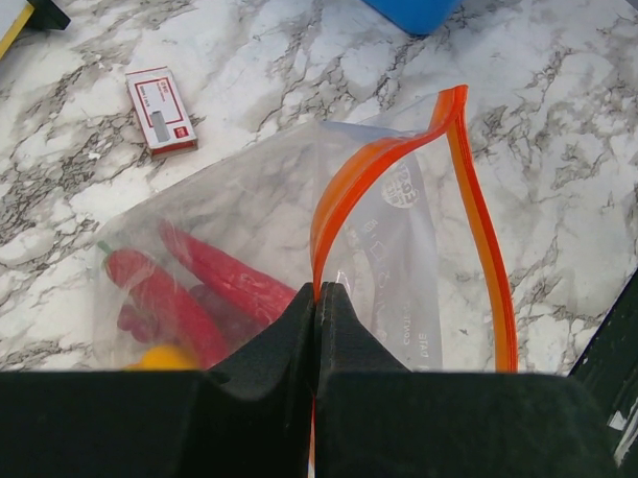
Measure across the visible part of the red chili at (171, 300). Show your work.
Real span: about 2.4 cm
Edge pixels: (156, 317), (183, 288)
Span in the image = sqrt((183 - 156)^2 + (317 - 288)^2) = 40 px
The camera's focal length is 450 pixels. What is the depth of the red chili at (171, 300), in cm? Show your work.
Depth = focal length * real span / span in the image = 450 * 2.4 / 40 = 27.0 cm
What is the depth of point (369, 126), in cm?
41.6
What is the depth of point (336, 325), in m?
0.106
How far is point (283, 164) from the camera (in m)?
0.382
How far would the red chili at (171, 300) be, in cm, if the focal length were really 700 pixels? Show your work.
Depth = focal length * real span / span in the image = 700 * 2.4 / 40 = 42.0 cm
